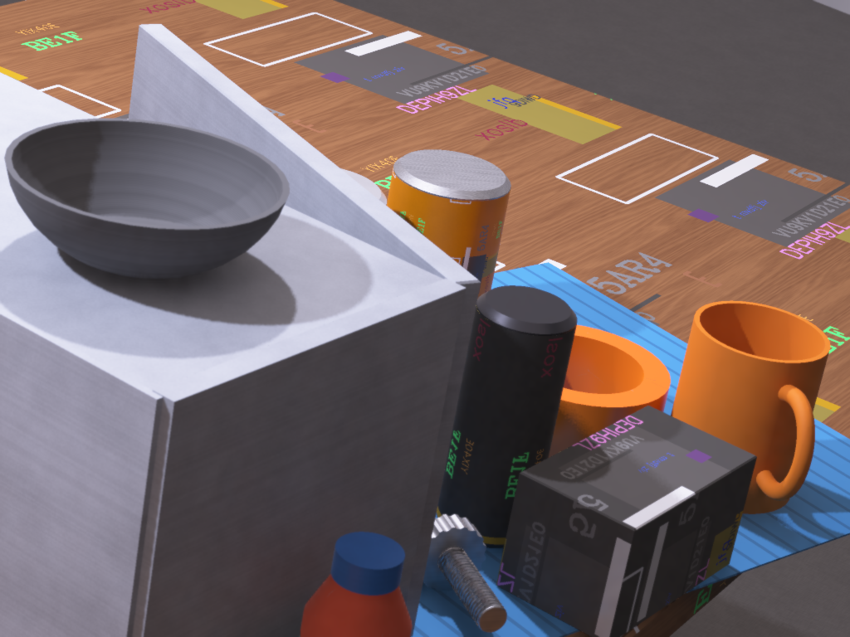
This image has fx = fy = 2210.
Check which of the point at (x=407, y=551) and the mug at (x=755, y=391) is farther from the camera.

The mug at (x=755, y=391) lies farther out.

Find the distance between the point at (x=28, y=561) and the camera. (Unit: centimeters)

Depth: 92.1 cm.

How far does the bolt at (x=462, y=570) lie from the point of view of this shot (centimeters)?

Depth: 110.5 cm.

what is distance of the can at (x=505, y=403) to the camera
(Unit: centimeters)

113.8 cm.

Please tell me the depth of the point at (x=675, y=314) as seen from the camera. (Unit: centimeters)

The camera is 150.5 cm from the point at (x=675, y=314).

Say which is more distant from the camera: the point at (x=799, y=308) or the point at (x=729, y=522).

My answer is the point at (x=799, y=308).

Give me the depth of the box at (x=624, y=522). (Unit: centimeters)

That's 108.7 cm.

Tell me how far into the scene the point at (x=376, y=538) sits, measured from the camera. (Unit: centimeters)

95.0 cm from the camera.

